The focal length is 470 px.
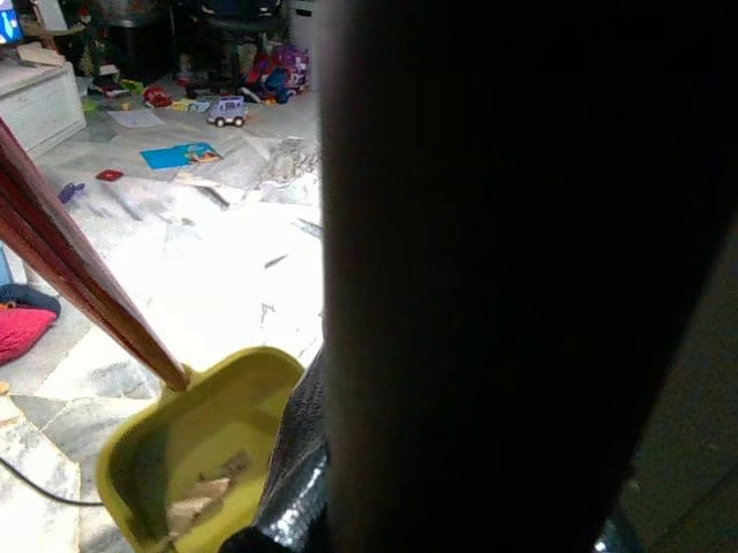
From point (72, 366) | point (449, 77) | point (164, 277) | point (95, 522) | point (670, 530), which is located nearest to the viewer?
point (449, 77)

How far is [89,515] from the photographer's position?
2.577 feet

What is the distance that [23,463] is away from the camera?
84.2 cm

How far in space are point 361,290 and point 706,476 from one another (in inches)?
21.19

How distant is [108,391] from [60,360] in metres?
0.157

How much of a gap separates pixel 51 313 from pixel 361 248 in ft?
4.188

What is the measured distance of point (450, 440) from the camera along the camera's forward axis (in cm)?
6.3

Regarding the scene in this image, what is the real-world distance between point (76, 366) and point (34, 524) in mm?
339

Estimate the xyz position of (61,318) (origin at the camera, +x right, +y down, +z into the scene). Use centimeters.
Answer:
(-73.9, 10.9, 113.2)

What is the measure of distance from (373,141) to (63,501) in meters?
0.990

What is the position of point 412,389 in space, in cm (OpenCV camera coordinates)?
(0.6, 1.5, 6.2)

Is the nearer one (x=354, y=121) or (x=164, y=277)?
(x=354, y=121)

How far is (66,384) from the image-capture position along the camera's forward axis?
3.226ft

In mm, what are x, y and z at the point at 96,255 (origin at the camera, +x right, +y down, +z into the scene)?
(-108, -7, 186)

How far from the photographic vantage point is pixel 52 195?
142 millimetres

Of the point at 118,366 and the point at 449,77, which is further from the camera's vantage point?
the point at 118,366

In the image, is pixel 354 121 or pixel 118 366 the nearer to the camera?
pixel 354 121

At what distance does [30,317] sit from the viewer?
1.054 meters

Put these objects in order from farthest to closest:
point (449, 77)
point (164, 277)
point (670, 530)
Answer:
1. point (164, 277)
2. point (670, 530)
3. point (449, 77)

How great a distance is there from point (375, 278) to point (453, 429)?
0.022 metres

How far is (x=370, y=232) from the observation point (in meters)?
0.060

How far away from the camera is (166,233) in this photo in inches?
58.21

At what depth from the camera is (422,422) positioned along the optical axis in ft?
0.205
